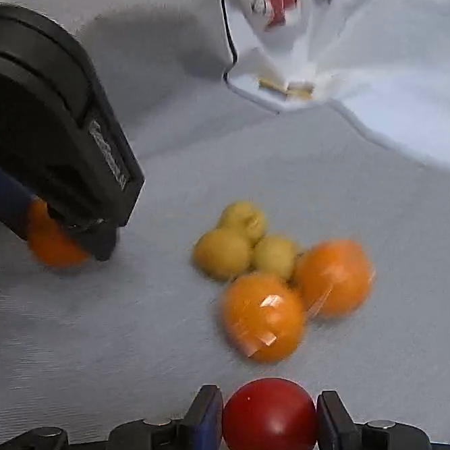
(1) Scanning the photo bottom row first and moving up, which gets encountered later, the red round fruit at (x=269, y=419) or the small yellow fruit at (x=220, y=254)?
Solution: The small yellow fruit.
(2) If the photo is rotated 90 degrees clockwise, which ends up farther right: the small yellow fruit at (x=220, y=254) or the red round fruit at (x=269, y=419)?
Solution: The small yellow fruit.
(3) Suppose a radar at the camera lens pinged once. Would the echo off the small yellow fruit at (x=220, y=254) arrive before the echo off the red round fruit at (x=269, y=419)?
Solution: No.
